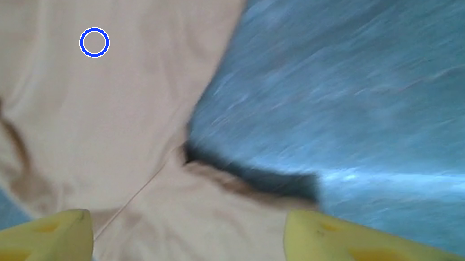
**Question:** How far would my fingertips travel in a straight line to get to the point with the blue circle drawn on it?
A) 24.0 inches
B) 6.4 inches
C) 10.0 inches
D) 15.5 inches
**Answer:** B)

